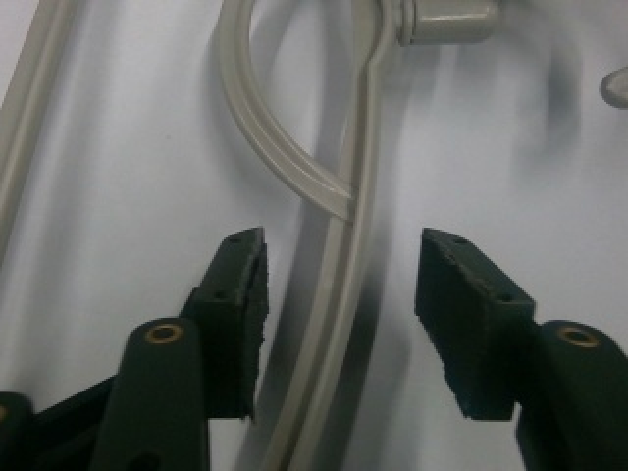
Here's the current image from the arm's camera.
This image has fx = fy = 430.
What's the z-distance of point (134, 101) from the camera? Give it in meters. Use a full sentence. From the viewpoint of this photo, point (134, 101) is 0.143 m away.
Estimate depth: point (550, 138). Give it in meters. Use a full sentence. In this image, the depth of point (550, 138) is roughly 0.148 m.
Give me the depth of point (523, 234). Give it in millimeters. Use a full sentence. Looking through the camera, point (523, 234) is about 135 mm away.
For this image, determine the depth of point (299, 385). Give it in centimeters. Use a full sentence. Looking through the camera, point (299, 385) is about 11.1 cm away.
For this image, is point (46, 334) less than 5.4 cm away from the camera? nope
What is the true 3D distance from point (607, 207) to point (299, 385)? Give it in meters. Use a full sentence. The distance of point (607, 207) from point (299, 385) is about 0.115 m.
